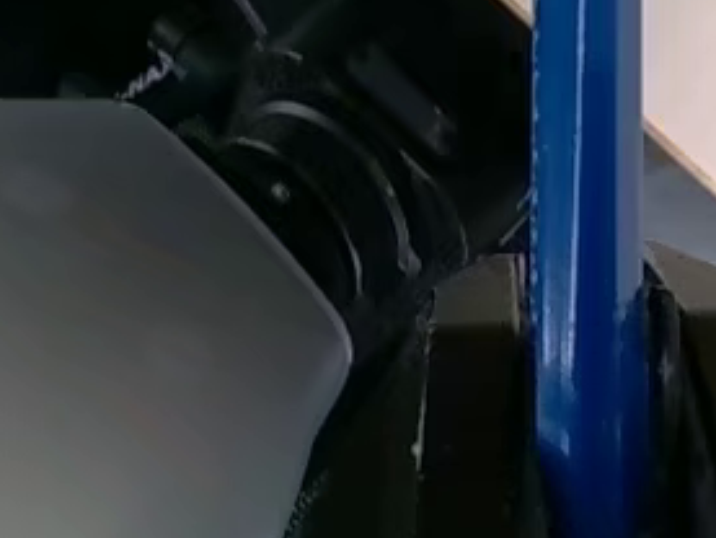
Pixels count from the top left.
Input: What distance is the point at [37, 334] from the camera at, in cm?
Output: Approximately 27.6 cm.
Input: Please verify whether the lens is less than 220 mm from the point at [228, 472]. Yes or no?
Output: no
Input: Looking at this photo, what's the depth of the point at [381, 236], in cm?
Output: The camera is 37.3 cm from the point at [381, 236].
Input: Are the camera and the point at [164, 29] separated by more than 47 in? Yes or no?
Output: no
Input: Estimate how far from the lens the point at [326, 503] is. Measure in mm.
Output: It's roughly 67 mm from the lens.
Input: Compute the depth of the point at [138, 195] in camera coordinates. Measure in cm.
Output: 32.4 cm, roughly.
